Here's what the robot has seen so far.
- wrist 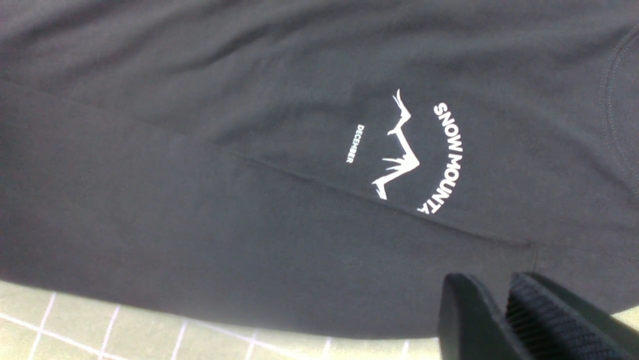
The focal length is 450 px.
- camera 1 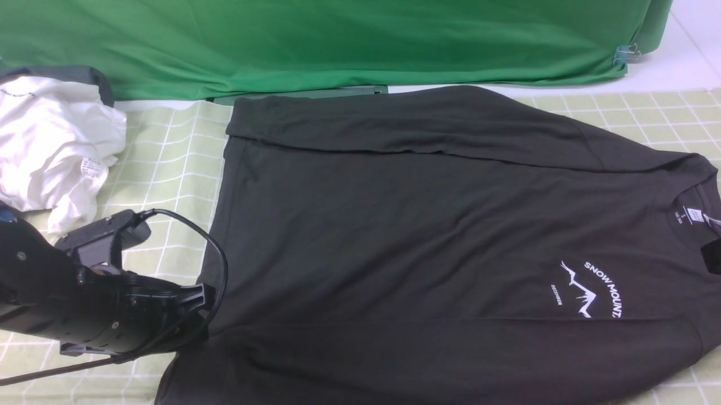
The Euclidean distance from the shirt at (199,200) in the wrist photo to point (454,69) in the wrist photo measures 0.202 m.
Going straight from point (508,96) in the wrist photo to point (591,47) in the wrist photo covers 0.067 m.
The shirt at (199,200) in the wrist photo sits 0.320 m from the camera.
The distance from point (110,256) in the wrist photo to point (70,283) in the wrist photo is 0.035 m.
